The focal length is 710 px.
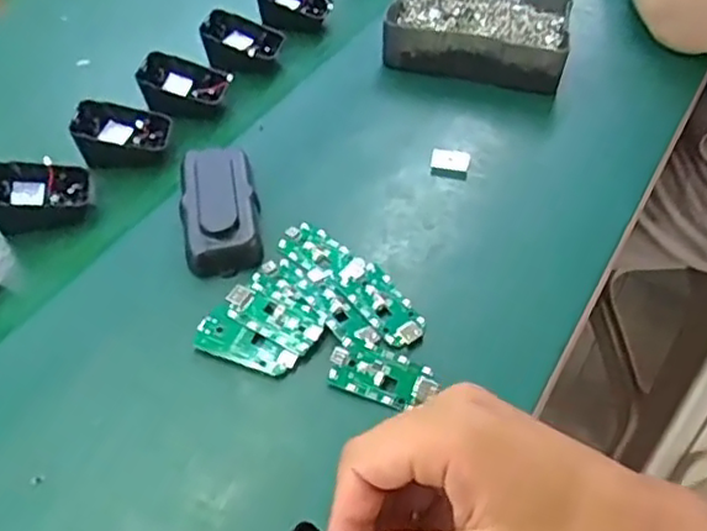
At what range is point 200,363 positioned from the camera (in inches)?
17.22

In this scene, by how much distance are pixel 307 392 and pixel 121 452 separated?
106mm

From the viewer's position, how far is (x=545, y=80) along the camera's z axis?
1.966 ft

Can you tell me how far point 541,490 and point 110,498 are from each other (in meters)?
0.251

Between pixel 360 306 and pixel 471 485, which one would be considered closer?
pixel 471 485

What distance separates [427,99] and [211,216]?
23.5 centimetres

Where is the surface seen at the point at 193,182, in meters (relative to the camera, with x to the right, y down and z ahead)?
(-0.111, -0.058, 0.497)

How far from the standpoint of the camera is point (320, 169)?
54.7cm

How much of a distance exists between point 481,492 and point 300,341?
22.3 cm

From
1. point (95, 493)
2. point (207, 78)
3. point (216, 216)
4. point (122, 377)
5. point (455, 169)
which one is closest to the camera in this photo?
point (95, 493)

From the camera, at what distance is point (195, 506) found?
1.260 feet

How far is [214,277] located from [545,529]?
30.1 cm

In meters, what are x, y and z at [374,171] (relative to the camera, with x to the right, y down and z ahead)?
(0.017, -0.074, 0.553)

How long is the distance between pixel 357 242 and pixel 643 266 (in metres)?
0.565

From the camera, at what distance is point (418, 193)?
0.530 meters

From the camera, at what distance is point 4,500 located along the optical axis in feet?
1.273

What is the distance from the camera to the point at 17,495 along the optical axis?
389 millimetres

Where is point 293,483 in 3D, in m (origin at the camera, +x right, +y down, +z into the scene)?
(-0.032, 0.117, 0.389)

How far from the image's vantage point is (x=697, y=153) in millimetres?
743

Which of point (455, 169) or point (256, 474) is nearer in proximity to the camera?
point (256, 474)

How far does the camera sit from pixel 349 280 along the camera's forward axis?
466 millimetres

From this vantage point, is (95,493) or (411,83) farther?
(411,83)

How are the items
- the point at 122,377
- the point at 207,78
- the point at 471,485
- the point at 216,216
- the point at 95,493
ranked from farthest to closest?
1. the point at 207,78
2. the point at 216,216
3. the point at 122,377
4. the point at 95,493
5. the point at 471,485
